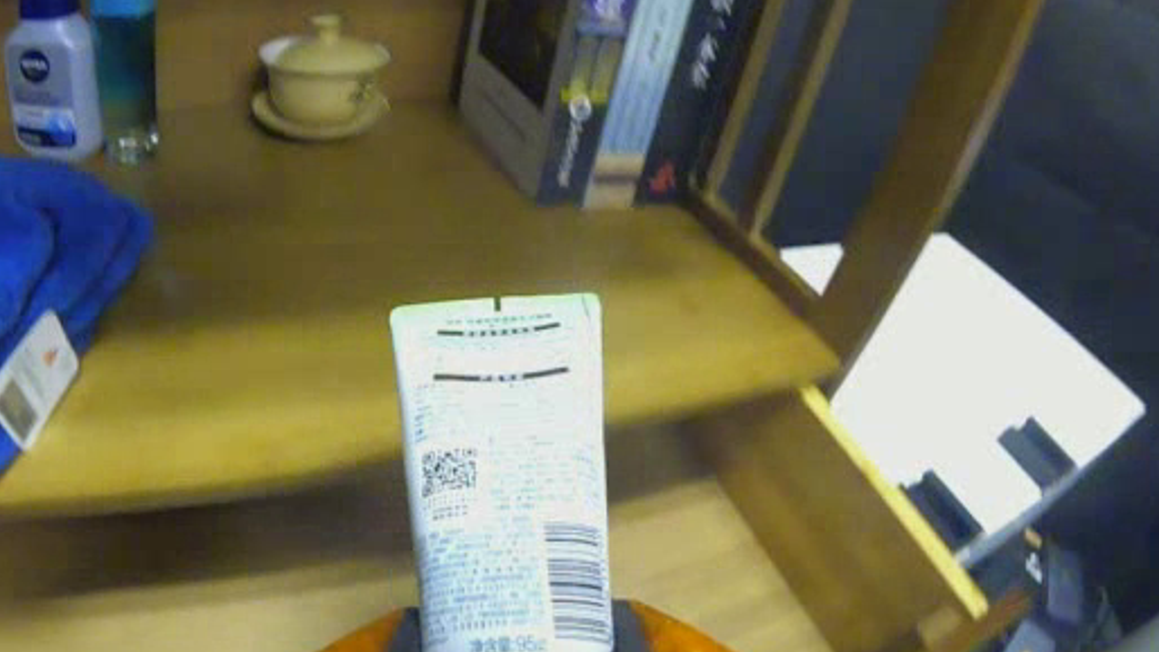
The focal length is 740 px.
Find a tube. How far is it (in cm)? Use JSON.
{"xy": [503, 501], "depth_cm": 12.9}
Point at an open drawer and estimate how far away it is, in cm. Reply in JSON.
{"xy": [118, 626], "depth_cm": 31.7}
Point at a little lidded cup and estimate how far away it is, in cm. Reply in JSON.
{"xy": [323, 77], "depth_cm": 43.8}
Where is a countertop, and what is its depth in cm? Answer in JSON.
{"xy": [321, 298], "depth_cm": 34.8}
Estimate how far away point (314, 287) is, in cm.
35.3
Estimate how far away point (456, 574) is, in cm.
12.4
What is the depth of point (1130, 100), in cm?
73.3
